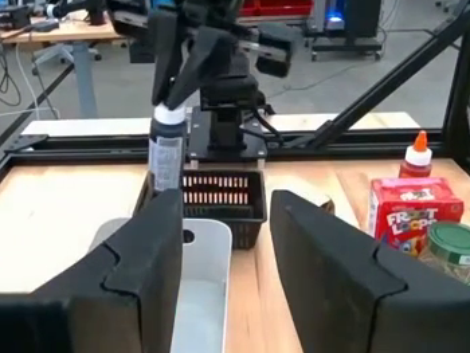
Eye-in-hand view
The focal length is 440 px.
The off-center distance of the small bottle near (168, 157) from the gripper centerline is 3.2 cm left.
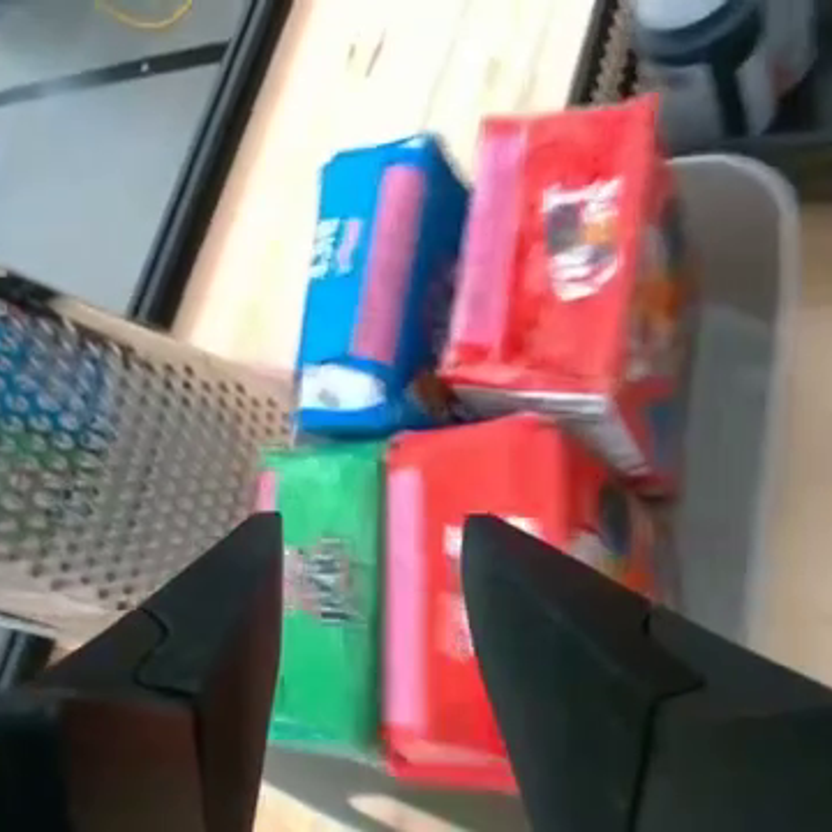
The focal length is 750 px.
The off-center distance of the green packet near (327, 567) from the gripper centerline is 0.6 cm left.
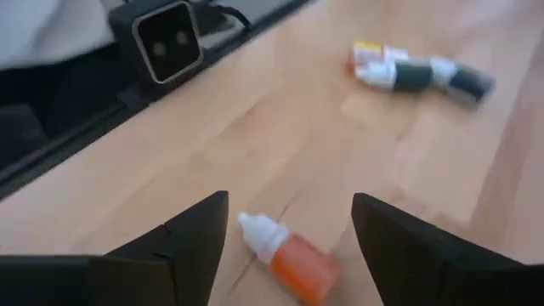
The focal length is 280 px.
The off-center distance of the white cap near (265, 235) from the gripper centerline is 1.2 cm left.
